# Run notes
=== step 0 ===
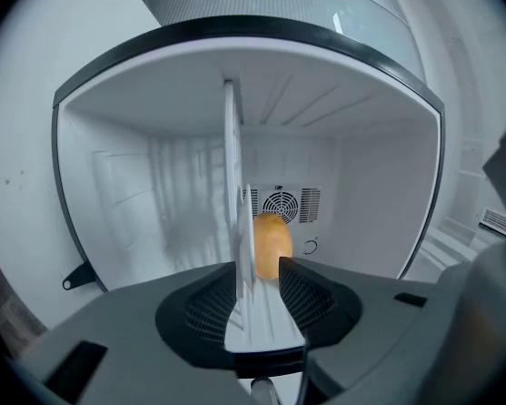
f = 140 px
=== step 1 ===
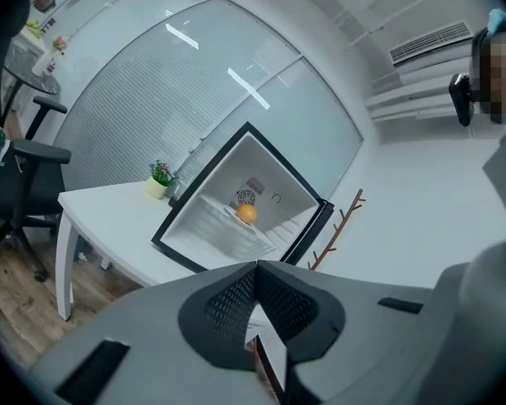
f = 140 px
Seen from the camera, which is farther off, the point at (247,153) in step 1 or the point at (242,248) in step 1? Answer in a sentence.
I think the point at (242,248) in step 1.

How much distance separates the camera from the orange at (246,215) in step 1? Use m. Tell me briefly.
Approximately 0.458 m.

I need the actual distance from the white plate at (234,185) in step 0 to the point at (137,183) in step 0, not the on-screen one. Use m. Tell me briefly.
Somewhere around 0.172 m.

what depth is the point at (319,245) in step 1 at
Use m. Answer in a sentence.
I'd say 1.050 m.

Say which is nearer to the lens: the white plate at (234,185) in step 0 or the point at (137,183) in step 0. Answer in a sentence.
That's the white plate at (234,185) in step 0.

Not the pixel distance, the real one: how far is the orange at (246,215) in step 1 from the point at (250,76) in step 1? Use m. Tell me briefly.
About 0.978 m, straight-line.

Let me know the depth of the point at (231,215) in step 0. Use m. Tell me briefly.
0.123 m from the camera.

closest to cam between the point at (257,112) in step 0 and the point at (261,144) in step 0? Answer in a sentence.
The point at (257,112) in step 0 is closer to the camera.

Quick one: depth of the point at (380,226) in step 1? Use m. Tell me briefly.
Around 0.833 m.

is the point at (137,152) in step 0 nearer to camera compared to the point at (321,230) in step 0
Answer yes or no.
Yes.

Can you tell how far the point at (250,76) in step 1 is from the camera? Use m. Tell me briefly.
Approximately 0.752 m.

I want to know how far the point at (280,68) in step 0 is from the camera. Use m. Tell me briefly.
Around 0.064 m.

